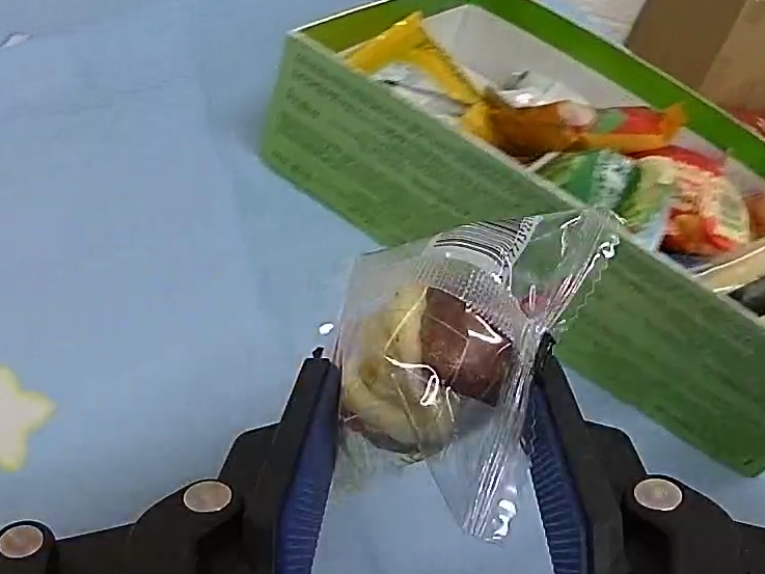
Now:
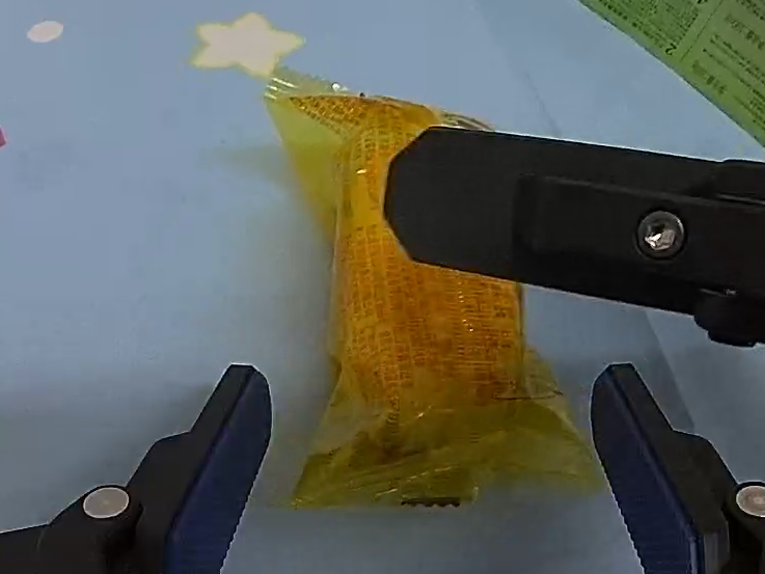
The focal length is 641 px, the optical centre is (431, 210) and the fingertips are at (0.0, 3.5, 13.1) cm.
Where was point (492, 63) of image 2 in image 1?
[269, 374]
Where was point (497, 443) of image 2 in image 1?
out of view
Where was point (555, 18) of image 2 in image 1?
[352, 285]
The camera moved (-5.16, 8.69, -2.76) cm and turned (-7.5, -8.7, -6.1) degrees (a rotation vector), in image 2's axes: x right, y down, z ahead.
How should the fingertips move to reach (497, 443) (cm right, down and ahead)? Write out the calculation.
Match in image 1: out of view, so can't triangulate
Depth ≈ 13.0 cm
Right of the camera ≈ 1.4 cm
Down from the camera ≈ 5.0 cm
From the fingertips = (right, down, depth) - fingertips = (1.4, 5.0, 13.0) - (0.0, 3.5, 13.1) = (1.4, 1.5, -0.1) cm
Between the fingers? maybe
